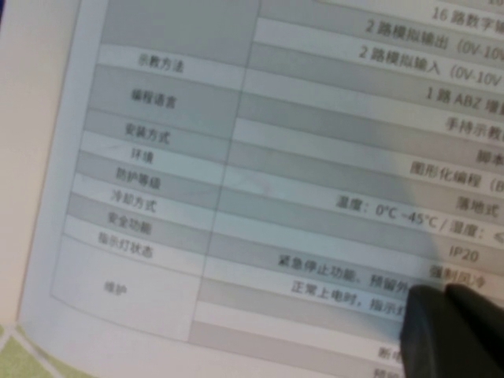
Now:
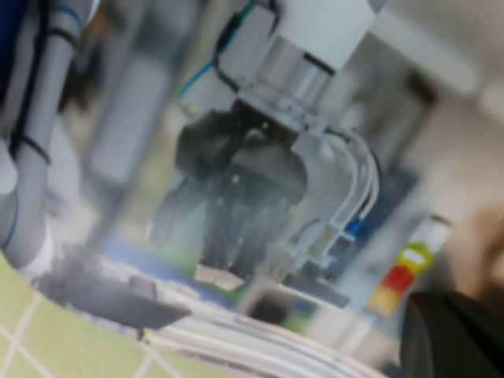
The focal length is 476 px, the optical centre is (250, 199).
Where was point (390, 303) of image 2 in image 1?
out of view
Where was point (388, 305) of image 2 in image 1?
out of view
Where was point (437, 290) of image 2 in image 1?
moved
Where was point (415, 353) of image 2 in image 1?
on the gripper
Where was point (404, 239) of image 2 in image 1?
out of view
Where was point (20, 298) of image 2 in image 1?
out of view
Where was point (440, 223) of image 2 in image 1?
out of view
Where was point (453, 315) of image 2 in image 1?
on the gripper
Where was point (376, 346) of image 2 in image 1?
out of view
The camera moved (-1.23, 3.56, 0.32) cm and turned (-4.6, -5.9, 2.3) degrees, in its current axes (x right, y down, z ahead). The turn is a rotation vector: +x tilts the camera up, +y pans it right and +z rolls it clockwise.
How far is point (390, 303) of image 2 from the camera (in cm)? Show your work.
In image 1: out of view, so can't triangulate
Depth ≈ 11.9 cm
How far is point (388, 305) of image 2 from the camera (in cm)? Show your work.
In image 1: out of view, so can't triangulate
Depth ≈ 11.9 cm
